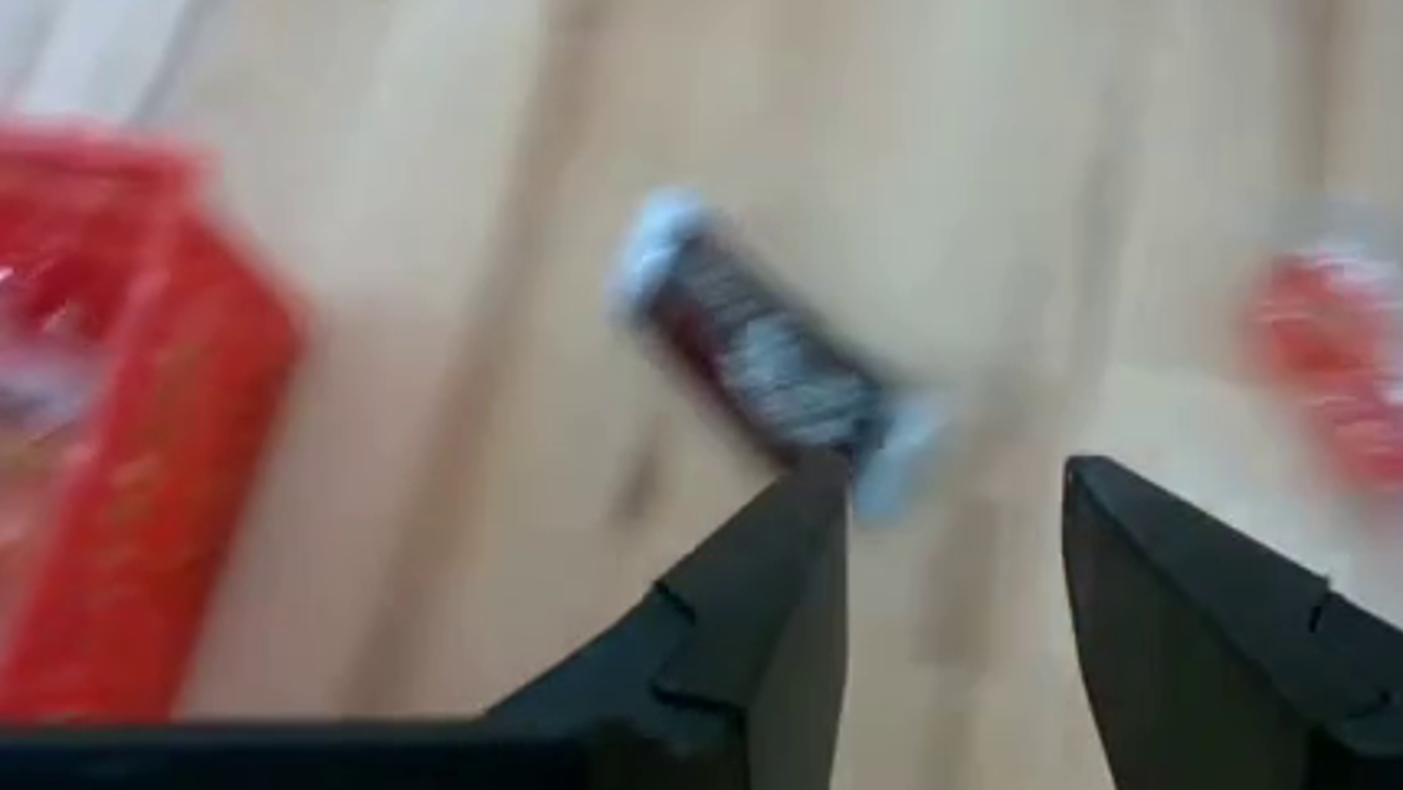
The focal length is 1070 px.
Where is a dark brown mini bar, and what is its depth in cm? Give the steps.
Pixel: (758, 358)
Edges: (726, 407), (811, 308)
Apparent size = sqrt((811 - 726)^2 + (407 - 308)^2) = 130 px
Physical size: about 2.5 cm
Depth = focal length * physical size / apparent size = 1070 * 2.5 / 130 = 20.6 cm
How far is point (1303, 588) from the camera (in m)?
0.075
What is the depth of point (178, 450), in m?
0.193
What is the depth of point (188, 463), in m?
0.196
